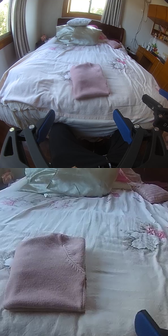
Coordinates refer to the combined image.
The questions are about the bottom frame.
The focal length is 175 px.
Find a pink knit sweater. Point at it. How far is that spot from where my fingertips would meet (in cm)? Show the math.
Where the fingertips would meet: pixel (65, 311), depth ≈ 12.9 cm
Pink knit sweater: pixel (47, 274), depth ≈ 46.4 cm
Ahead = object depth - fingertip depth = 46.4 - 12.9 = 33.5 cm
Right of the fingertips ≈ -4.5 cm
Down from the fingertips ≈ -0.8 cm
Total distance = √(ahead² + right² + down²) = √(33.5² + (-4.5)² + (-0.8)²) = 33.8 cm
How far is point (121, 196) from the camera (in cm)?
114.5
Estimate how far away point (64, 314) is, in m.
0.419
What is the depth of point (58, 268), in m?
0.480
